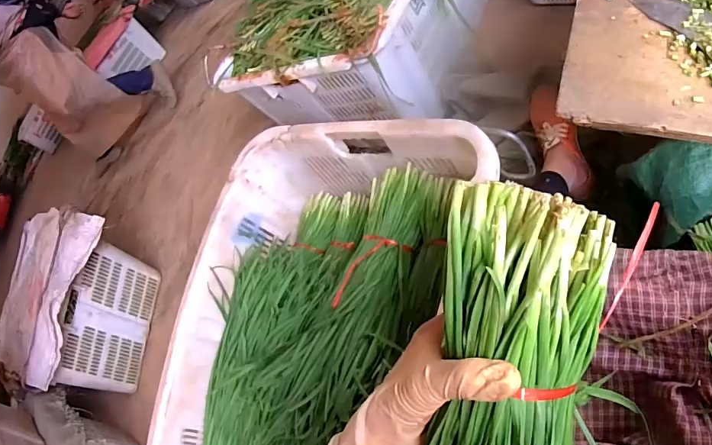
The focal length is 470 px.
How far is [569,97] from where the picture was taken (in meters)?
0.469

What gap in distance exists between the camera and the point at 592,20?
497mm

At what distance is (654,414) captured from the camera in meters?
0.348

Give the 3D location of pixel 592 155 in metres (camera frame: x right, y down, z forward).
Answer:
(0.486, -0.154, 0.895)

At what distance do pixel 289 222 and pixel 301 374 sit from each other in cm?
34.7

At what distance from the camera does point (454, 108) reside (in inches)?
39.62

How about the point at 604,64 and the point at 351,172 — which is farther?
the point at 351,172

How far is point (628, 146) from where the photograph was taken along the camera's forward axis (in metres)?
0.878

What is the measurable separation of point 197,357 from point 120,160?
5.702 feet

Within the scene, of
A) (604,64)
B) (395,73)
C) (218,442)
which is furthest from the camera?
(395,73)

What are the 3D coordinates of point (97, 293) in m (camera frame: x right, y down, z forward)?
(-0.757, 0.163, 1.193)

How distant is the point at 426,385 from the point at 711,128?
1.291ft

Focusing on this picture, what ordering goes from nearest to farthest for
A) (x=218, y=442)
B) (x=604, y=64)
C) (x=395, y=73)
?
(x=604, y=64) → (x=218, y=442) → (x=395, y=73)

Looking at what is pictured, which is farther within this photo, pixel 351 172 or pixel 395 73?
pixel 395 73

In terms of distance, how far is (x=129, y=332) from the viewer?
4.195ft

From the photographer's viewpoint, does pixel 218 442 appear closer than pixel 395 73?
Yes

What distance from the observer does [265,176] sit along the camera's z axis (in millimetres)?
836

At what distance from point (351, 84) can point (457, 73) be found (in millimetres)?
297

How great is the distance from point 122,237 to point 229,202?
1206mm

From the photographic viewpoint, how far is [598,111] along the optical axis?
0.445 metres

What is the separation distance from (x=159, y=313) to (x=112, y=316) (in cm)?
18.4

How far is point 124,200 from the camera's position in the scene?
184.9cm

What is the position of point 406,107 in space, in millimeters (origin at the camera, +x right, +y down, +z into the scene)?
(92, -228, 915)
